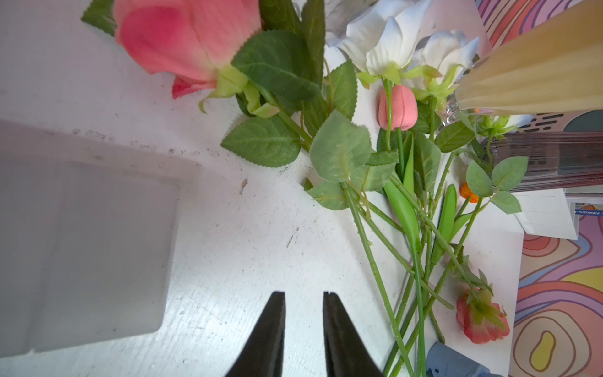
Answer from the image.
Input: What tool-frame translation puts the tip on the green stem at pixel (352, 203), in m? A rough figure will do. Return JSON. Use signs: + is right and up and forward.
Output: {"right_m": 0.04, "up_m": 0.00, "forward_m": 0.08}
